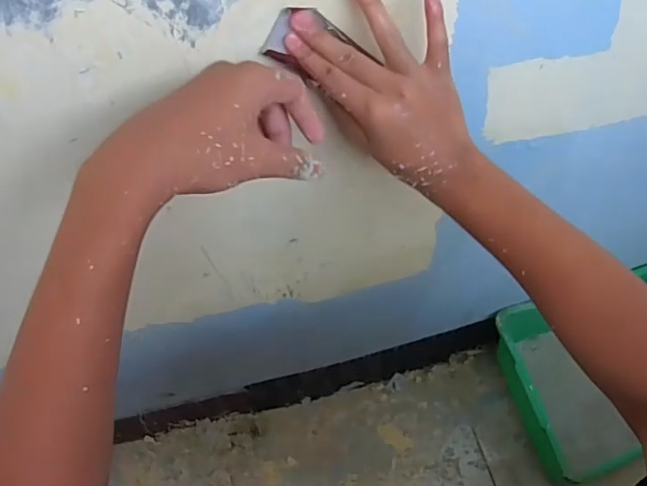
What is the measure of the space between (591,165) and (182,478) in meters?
0.785

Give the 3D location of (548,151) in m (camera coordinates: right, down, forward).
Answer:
(0.261, -0.109, 0.592)

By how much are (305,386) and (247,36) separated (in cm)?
61.9

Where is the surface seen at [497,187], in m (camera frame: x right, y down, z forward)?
(0.132, -0.043, 0.400)

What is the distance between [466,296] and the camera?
784mm

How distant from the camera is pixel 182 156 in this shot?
0.285 metres

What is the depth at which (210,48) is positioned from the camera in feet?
1.298

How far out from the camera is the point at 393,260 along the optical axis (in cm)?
66.7

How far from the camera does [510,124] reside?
545 mm

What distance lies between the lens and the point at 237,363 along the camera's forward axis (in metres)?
0.766

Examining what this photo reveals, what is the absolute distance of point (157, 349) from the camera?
0.680 meters

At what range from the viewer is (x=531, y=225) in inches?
14.74

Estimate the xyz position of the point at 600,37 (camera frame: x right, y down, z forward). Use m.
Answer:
(0.275, -0.209, 0.470)

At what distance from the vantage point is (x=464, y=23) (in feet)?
1.426
